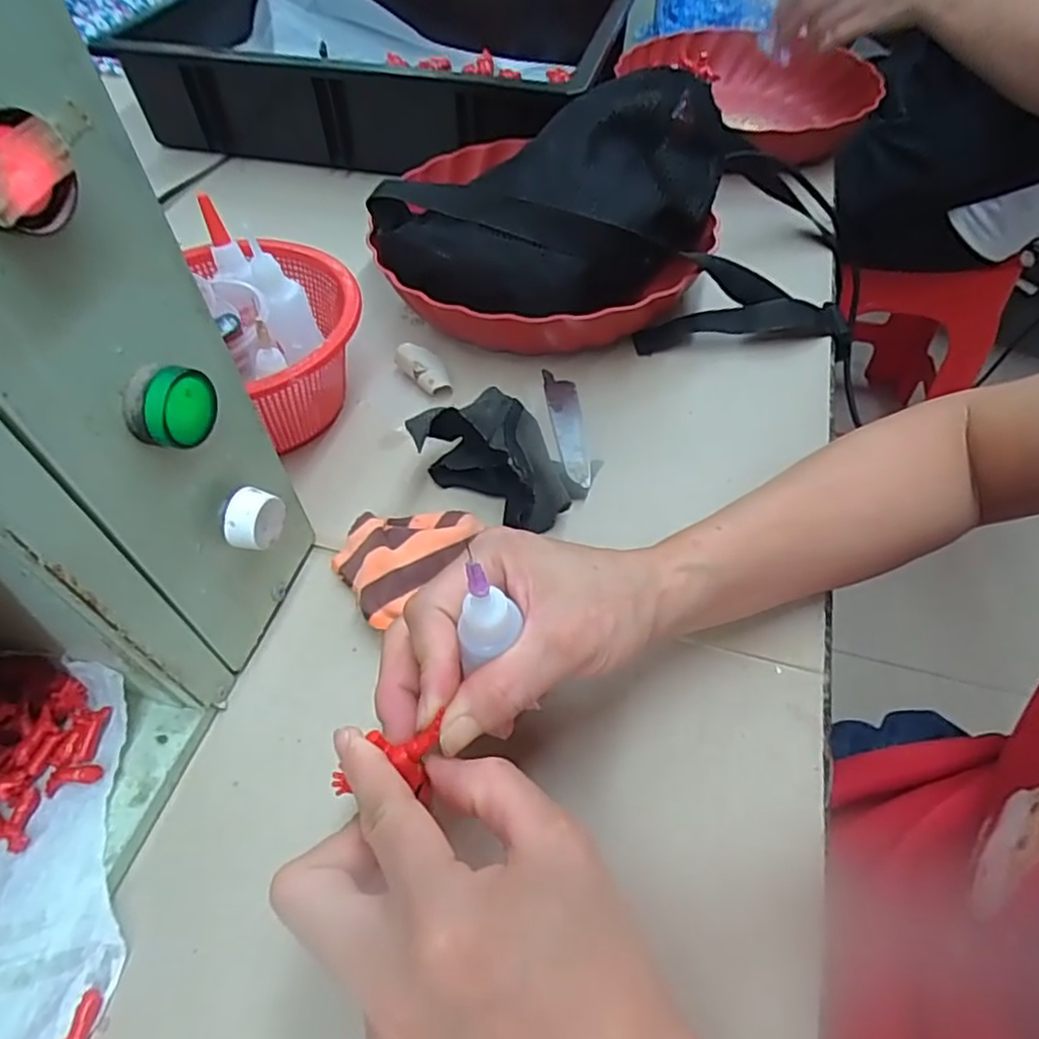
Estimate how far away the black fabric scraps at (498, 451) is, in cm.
37.9
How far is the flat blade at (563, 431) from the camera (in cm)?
42.7
